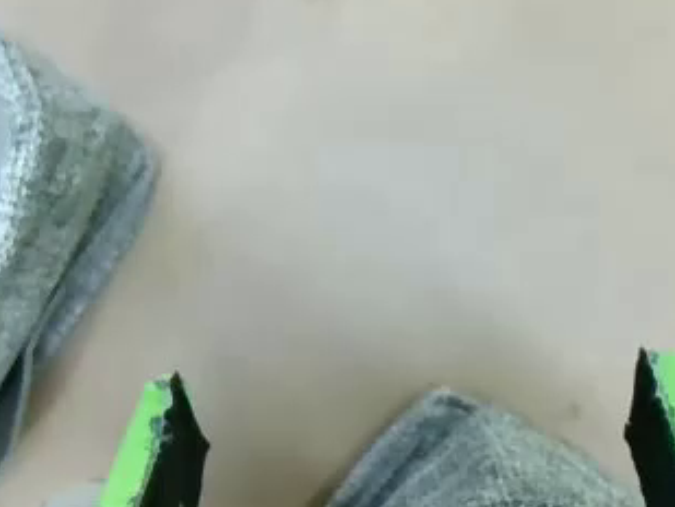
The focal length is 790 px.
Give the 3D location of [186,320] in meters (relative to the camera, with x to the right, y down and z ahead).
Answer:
(-0.047, 0.021, 0.248)

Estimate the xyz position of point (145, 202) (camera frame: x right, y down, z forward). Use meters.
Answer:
(-0.061, -0.016, 0.246)

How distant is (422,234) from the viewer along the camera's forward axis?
25.3 centimetres

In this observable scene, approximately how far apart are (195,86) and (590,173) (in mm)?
134

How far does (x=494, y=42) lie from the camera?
25.6 cm

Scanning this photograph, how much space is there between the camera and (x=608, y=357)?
0.255 meters

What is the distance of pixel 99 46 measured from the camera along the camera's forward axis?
0.249m

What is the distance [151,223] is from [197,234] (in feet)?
0.050

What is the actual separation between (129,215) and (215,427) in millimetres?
71

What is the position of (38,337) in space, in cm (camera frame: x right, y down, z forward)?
(-8.4, 2.4, 21.3)

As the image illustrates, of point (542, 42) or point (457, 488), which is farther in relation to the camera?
point (542, 42)

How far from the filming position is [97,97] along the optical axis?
245 millimetres

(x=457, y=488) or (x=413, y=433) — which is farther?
(x=413, y=433)

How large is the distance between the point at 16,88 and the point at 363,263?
13.2cm

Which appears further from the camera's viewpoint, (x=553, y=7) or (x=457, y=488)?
(x=553, y=7)

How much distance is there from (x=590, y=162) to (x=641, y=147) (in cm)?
2.0

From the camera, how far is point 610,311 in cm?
25.6

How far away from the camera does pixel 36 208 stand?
0.506 ft

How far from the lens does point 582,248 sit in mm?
256

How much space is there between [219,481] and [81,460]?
0.045 m

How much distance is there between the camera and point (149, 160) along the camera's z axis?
245mm
